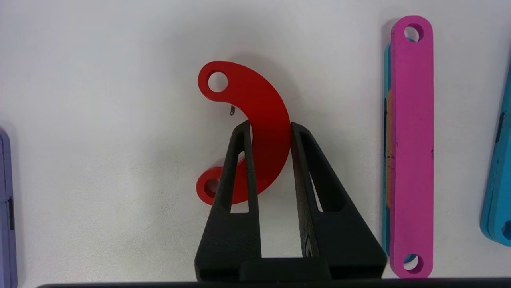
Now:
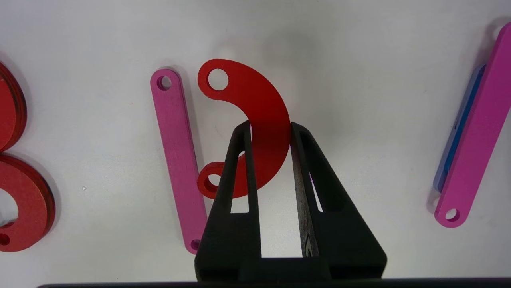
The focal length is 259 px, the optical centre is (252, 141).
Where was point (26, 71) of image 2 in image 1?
out of view
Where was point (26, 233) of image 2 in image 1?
out of view
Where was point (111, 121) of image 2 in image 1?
out of view
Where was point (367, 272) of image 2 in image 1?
on the gripper
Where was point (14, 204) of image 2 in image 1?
out of view
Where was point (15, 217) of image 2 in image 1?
out of view
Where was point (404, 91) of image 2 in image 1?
out of view
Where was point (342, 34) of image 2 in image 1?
out of view
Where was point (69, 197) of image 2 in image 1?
out of view
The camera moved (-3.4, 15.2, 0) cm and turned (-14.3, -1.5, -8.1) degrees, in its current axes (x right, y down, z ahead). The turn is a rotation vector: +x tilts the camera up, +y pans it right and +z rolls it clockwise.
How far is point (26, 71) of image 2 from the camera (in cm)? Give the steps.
Same point in image 1: out of view, so can't triangulate
Estimated depth ≈ 16.6 cm
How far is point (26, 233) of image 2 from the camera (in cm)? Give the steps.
Same point in image 1: out of view, so can't triangulate
Estimated depth ≈ 18.3 cm
